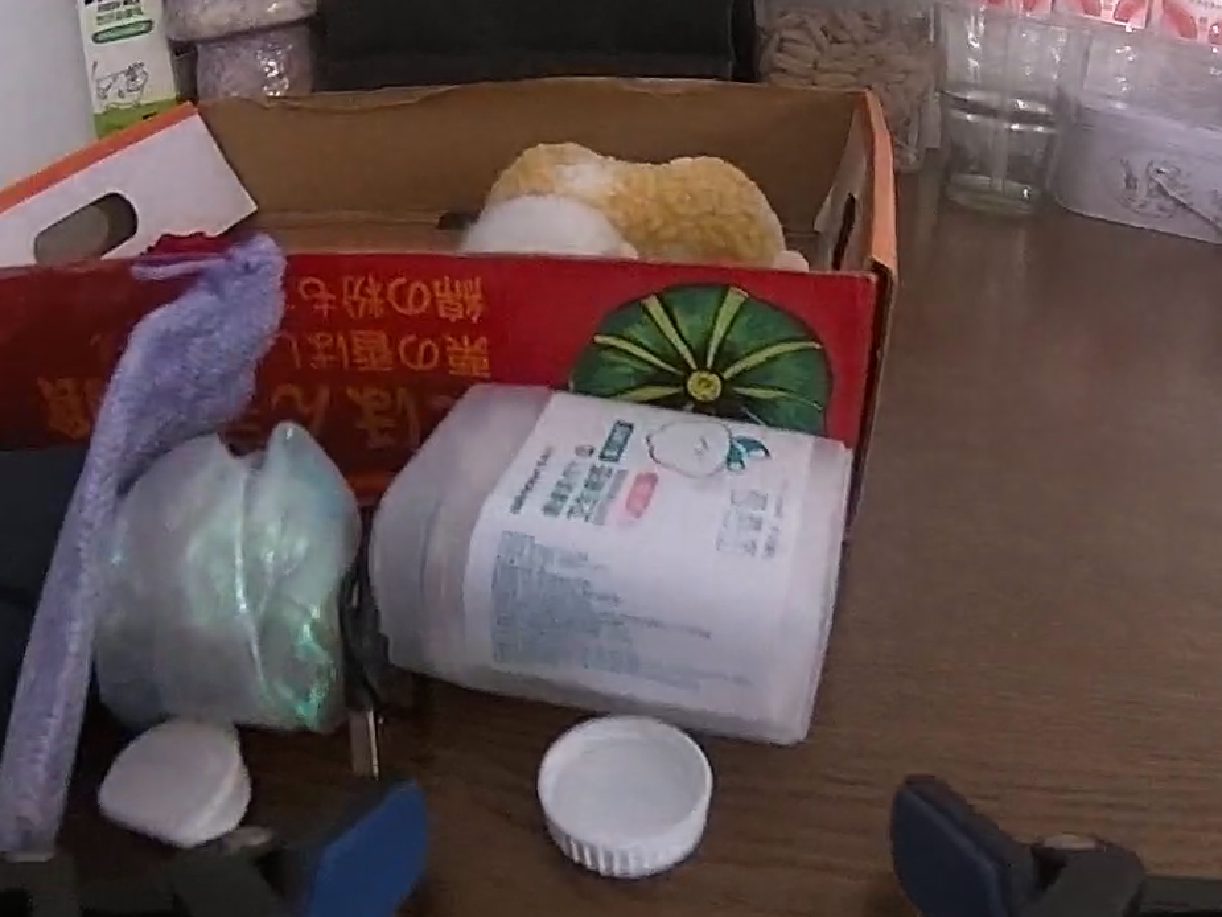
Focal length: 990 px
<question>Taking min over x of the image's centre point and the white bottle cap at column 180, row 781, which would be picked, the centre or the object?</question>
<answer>The object.</answer>
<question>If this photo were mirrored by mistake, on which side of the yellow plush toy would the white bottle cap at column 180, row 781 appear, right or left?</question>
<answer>Right.</answer>
